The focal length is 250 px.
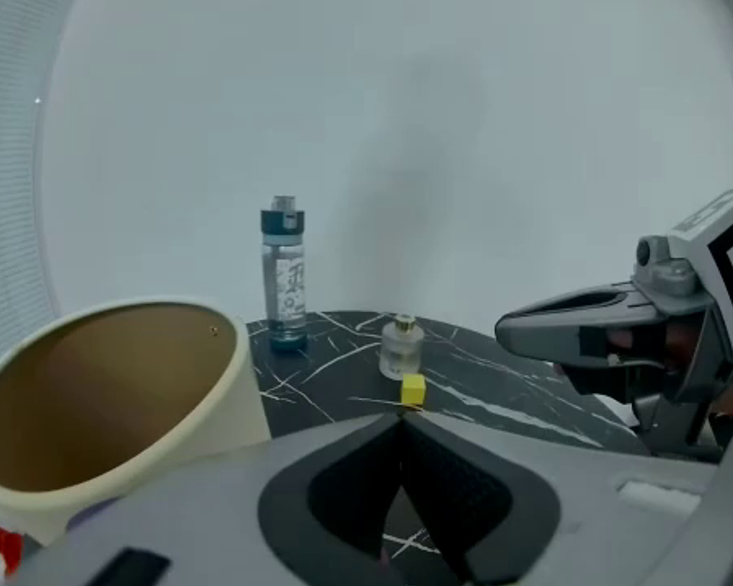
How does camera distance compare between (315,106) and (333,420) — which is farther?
(315,106)

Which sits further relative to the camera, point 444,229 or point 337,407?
point 444,229

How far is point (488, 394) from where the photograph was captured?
34.3cm

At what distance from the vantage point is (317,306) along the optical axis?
722 millimetres

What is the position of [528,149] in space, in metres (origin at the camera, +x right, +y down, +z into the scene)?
(0.418, -0.386, 0.509)

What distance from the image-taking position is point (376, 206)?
616 millimetres

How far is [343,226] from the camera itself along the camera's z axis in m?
0.64

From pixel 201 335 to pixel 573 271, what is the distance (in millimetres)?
865

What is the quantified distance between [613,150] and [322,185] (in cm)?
86.5

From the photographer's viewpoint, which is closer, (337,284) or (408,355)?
(408,355)

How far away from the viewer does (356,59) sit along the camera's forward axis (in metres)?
0.49

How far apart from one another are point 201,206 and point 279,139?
307 mm

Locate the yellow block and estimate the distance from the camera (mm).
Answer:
[412, 392], 323 mm

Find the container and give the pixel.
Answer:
[111,399]

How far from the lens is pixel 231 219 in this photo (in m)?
0.66

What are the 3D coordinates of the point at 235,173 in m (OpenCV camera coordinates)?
(-0.369, -0.324, 0.618)

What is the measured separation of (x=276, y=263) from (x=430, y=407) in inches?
12.42

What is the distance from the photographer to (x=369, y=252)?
2.149ft

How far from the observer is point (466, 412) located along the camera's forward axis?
1.024 ft
